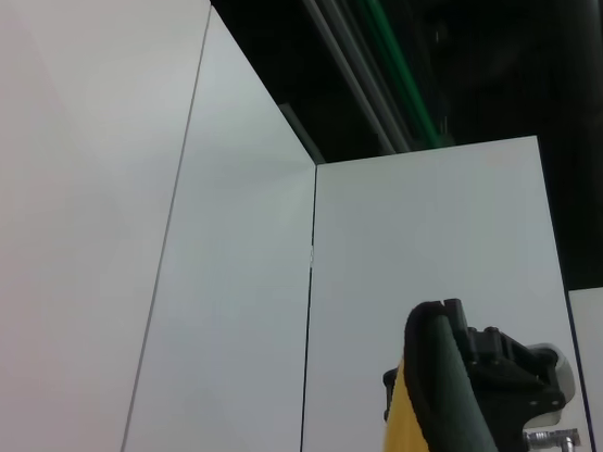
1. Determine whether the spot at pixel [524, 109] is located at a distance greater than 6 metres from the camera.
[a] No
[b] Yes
a
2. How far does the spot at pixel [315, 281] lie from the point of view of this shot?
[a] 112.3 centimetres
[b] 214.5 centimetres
a
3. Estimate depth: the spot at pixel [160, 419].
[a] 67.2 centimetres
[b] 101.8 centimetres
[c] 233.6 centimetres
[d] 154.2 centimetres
a
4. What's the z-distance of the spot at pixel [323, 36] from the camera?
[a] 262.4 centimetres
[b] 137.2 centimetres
a
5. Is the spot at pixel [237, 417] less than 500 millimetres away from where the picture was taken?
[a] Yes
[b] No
b
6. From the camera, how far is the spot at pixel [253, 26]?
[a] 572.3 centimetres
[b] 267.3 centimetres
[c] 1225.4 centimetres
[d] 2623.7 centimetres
b
